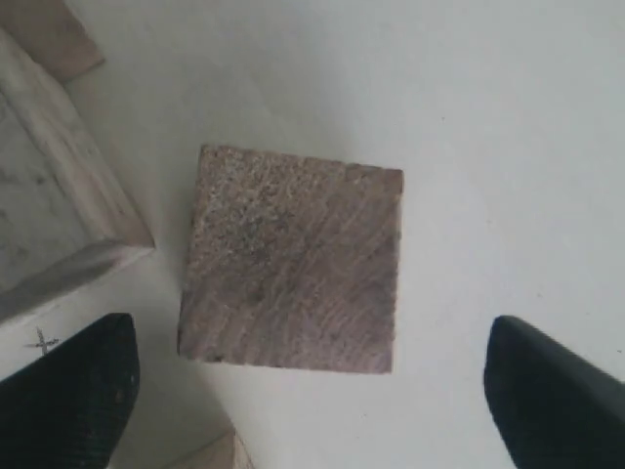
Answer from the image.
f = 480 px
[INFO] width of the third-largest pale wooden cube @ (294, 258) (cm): 5
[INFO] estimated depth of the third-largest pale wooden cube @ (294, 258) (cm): 11
